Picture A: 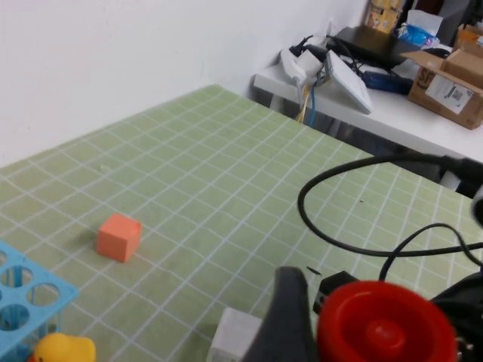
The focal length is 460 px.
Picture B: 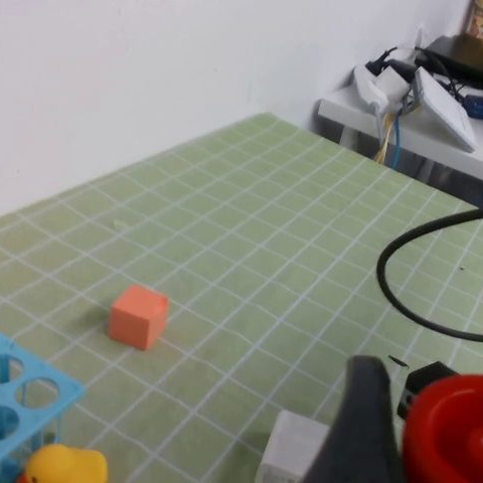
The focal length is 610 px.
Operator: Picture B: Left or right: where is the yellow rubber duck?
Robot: left
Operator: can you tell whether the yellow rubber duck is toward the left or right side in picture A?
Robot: left
